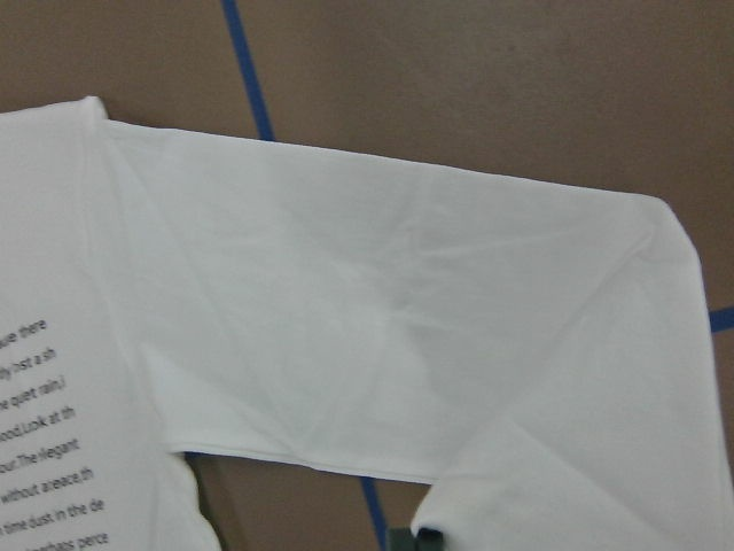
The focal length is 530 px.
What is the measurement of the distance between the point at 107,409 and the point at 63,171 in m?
0.165

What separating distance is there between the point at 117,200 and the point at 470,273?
23.9cm

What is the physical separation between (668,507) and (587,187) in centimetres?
15.9

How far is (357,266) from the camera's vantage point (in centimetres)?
30.2

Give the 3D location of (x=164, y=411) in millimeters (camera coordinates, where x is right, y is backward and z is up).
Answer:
(-132, -343, -89)

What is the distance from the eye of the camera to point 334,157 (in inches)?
11.99

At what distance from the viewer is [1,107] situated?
1.296 feet

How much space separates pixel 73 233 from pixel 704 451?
0.392 meters

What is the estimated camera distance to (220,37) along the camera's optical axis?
1.102 ft

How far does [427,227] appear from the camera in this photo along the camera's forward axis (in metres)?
0.286

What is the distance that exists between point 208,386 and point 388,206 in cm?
16.2

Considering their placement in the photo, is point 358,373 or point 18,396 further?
point 18,396

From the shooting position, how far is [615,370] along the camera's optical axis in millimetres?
260

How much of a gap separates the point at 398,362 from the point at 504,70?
0.167m

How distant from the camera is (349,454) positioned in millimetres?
306

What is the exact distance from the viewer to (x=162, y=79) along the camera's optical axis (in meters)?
0.350

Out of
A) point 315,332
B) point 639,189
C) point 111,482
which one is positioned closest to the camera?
point 639,189

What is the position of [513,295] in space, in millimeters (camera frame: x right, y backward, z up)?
(76, -277, -11)

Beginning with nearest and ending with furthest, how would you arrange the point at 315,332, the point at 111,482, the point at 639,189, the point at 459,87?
the point at 639,189
the point at 459,87
the point at 315,332
the point at 111,482

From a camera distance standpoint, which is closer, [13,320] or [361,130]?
[361,130]

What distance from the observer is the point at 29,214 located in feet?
1.228

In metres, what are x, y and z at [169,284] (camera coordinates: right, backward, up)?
(-0.129, -0.344, -0.007)

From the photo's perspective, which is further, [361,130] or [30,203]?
[30,203]
